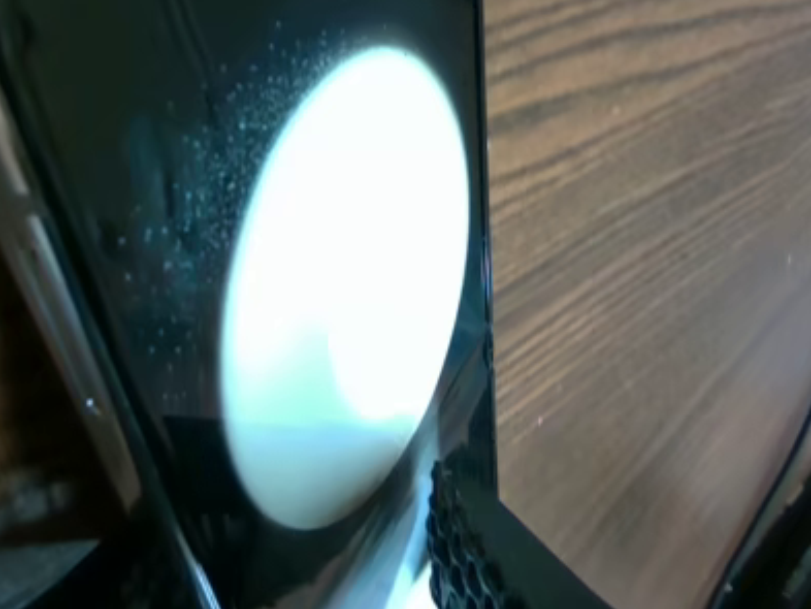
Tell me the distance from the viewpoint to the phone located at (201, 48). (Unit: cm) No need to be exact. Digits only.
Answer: 7
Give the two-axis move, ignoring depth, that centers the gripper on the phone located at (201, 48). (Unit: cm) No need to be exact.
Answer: 1 to the left / 6 up
